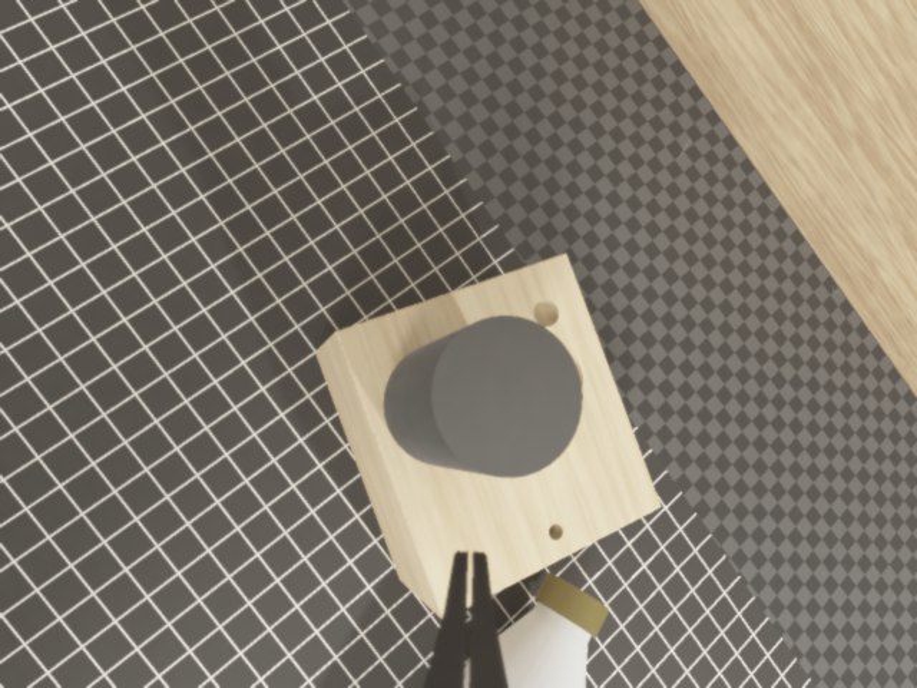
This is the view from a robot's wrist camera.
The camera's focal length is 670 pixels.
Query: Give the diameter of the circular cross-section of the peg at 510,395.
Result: 4.5 cm
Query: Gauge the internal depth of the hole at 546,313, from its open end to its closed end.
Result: 0.7 cm
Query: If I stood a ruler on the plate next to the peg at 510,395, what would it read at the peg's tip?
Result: 6.3 cm
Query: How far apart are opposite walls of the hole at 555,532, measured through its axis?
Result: 0.6 cm
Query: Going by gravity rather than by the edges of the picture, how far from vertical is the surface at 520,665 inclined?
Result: 39 deg
